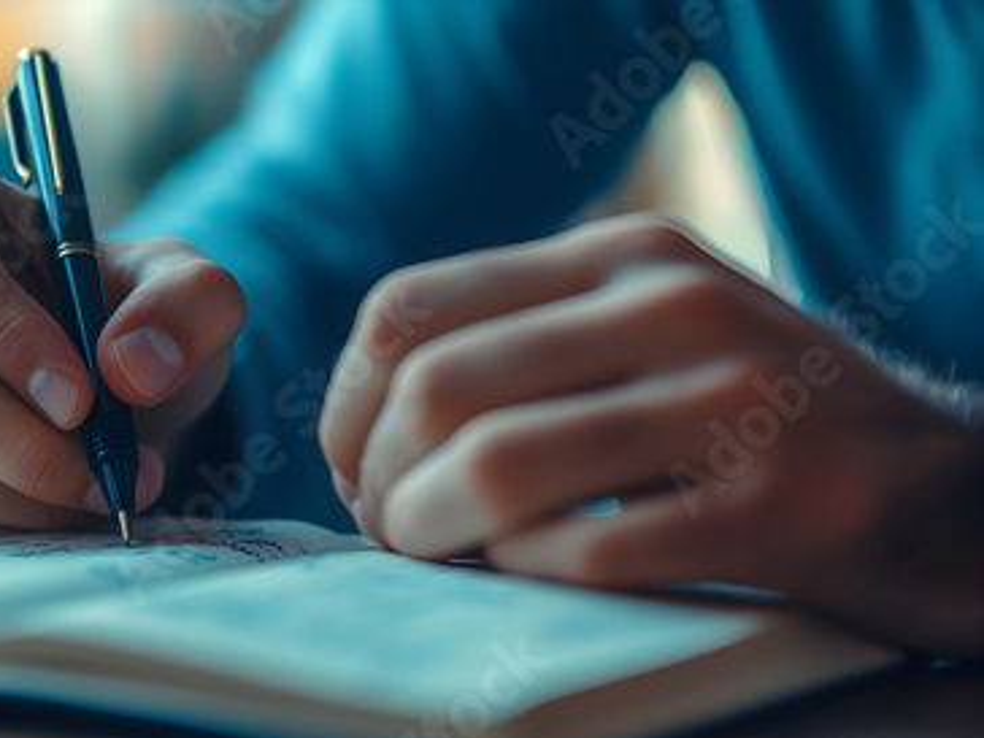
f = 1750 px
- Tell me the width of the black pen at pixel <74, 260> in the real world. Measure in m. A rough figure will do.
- The real-world width of the black pen at pixel <74, 260> is close to 0.01 meters.
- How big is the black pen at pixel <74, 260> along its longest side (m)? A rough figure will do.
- The overall length of the black pen at pixel <74, 260> works out to 0.13 meters.
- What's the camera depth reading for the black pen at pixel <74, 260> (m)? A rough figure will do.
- Relative to the camera, the black pen at pixel <74, 260> sits at a depth of 0.44 meters.
